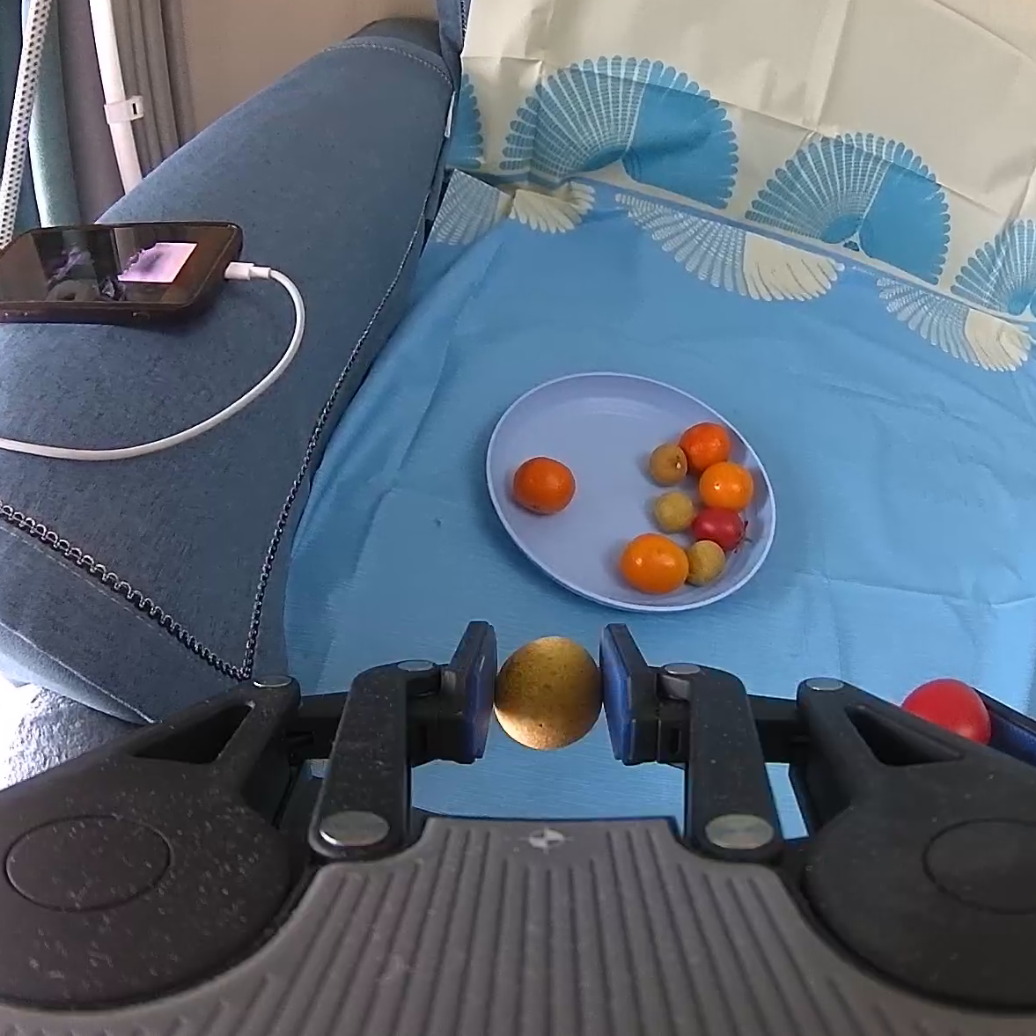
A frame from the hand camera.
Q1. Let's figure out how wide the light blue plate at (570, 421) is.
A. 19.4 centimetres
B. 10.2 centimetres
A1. A

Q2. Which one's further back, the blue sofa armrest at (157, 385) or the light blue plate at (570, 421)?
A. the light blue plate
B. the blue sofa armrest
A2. A

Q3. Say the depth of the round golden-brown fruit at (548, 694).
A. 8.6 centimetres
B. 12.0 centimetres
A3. B

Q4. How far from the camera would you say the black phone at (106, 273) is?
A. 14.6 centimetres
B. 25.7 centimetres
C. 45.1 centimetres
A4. B

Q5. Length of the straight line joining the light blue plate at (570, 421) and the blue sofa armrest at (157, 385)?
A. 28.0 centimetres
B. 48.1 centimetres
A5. A

